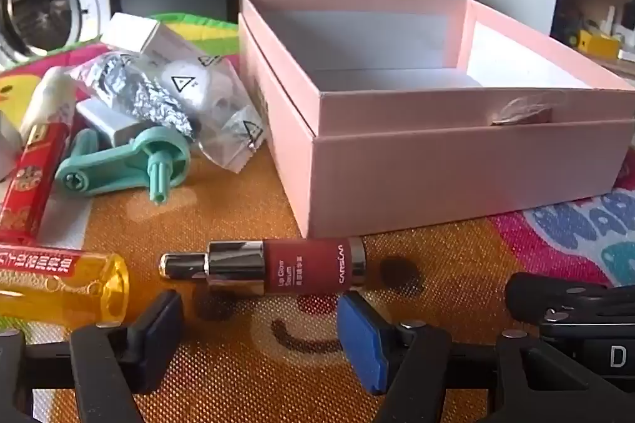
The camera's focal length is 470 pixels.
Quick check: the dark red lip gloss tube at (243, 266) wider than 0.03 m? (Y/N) N
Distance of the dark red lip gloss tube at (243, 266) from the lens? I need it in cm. 16.6 cm
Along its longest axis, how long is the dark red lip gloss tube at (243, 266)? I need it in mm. 76 mm
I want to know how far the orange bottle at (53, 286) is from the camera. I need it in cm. 15.1 cm
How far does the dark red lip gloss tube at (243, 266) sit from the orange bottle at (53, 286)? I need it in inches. 2.7 in
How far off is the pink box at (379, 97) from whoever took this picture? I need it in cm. 17.2 cm
